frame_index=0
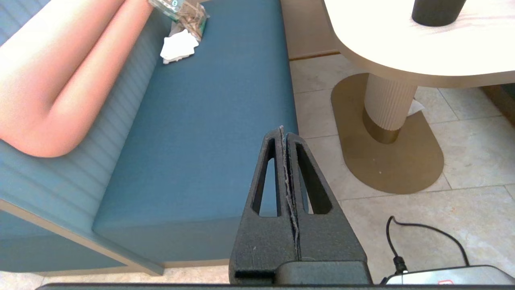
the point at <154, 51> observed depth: 102 cm.
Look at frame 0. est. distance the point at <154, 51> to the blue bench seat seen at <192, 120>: 44 cm.
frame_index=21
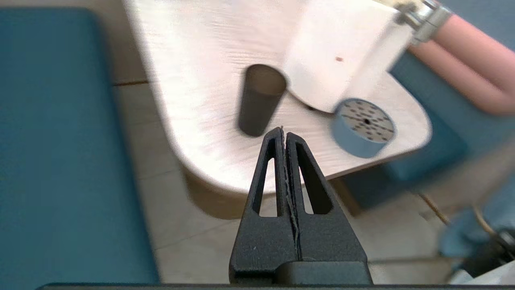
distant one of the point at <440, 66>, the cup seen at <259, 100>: The point at <440, 66>.
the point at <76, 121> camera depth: 77 cm.
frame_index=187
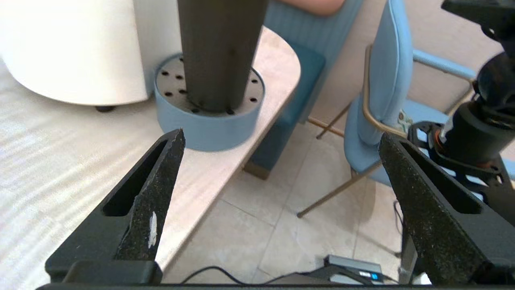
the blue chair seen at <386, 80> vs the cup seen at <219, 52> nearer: The cup.
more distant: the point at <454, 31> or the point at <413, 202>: The point at <454, 31>.
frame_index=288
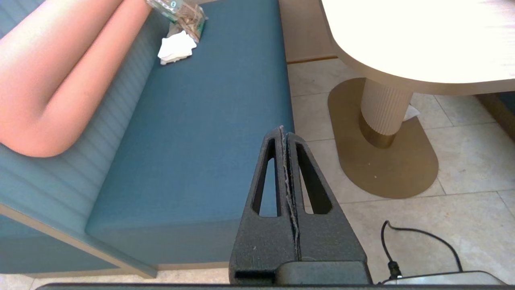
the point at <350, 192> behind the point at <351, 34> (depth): 64 cm.
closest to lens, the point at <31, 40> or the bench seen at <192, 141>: The point at <31, 40>.
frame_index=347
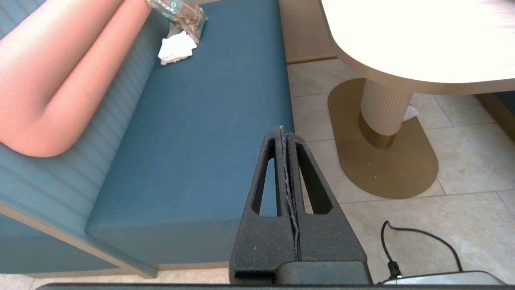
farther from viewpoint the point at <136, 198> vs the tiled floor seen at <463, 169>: The tiled floor seen at <463, 169>.
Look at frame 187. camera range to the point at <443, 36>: 107 cm.
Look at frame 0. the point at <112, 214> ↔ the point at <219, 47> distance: 68 cm.
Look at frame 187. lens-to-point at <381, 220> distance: 126 cm.
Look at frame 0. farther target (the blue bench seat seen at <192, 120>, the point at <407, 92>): The point at <407, 92>.
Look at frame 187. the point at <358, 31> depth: 120 cm.
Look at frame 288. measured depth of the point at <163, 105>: 84 cm.
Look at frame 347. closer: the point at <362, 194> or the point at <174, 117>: The point at <174, 117>.
